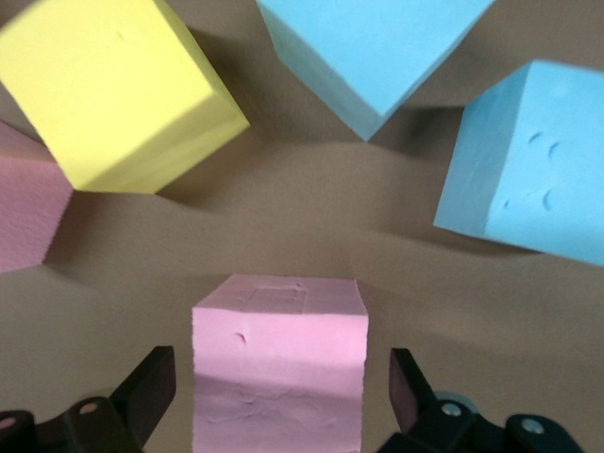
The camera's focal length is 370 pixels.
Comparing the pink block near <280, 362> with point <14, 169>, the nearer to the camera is the pink block near <280, 362>.
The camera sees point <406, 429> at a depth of 4.7 inches.
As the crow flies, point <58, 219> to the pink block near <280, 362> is 5.8 inches.
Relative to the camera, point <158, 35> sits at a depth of 4.9 inches.
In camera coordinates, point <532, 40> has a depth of 6.7 inches.
